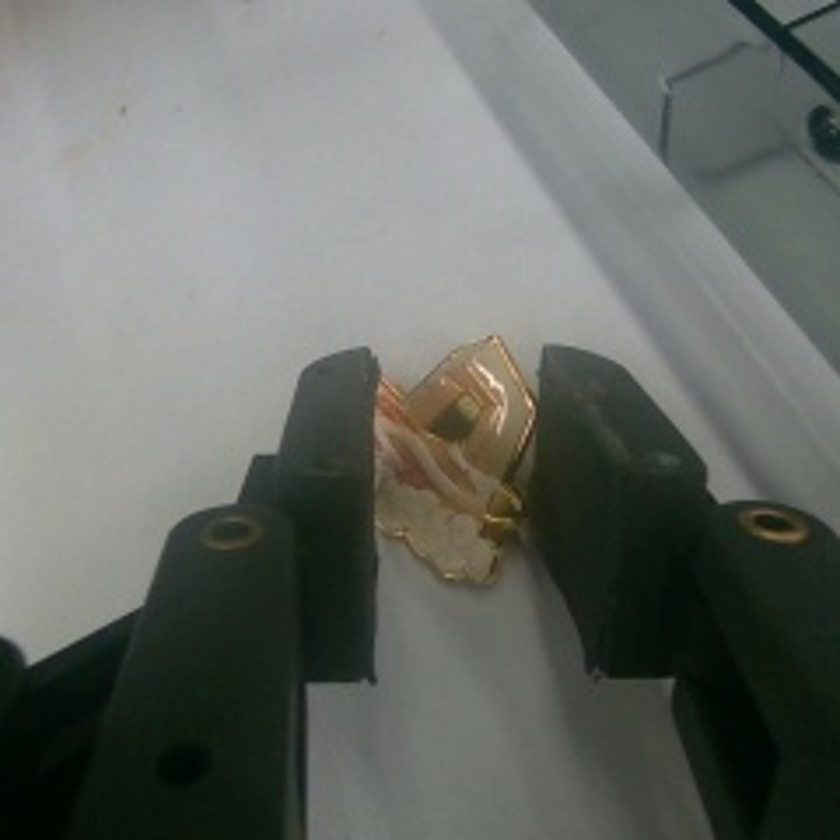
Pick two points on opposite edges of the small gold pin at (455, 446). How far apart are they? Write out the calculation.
Physical size ≈ 3.1 cm
Edge pixels: (455, 351), (455, 579)
Apparent size = 579 − 351 = 228 px
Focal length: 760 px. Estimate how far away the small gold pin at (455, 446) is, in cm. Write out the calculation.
Distance from the camera = focal length × physical size / apparent size = 760 × 3.1 / 228 = 10.3 cm
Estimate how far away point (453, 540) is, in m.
0.104
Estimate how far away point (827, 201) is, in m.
0.085
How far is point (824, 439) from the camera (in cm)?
10.4
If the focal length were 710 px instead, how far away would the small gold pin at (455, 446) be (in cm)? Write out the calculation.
Distance from the camera = focal length × physical size / apparent size = 710 × 3.1 / 228 = 9.7 cm
